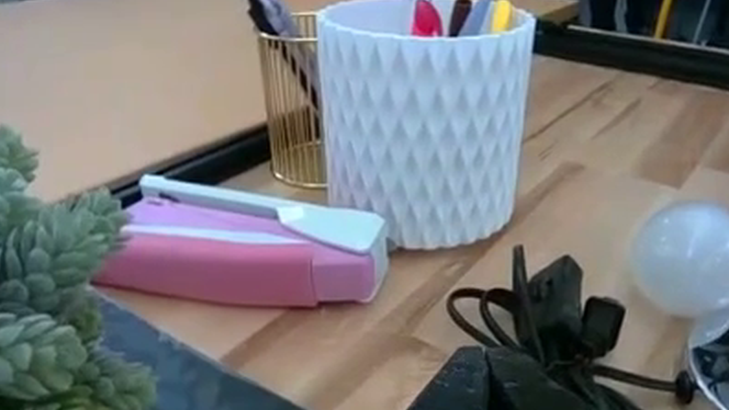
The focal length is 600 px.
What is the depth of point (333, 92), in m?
0.31
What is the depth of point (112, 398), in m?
0.16
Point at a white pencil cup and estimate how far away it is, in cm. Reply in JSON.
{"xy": [425, 98], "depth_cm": 29.3}
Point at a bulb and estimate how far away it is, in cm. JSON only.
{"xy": [693, 250], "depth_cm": 28.1}
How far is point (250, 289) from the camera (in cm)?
29.7
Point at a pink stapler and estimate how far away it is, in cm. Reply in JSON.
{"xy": [228, 247], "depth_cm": 29.6}
